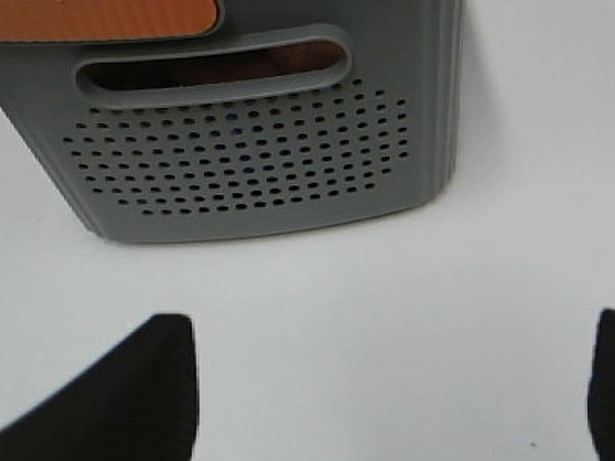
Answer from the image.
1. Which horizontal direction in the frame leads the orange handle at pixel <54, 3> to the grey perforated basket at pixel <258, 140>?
Right
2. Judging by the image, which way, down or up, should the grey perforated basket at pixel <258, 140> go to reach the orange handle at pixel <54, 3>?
Up
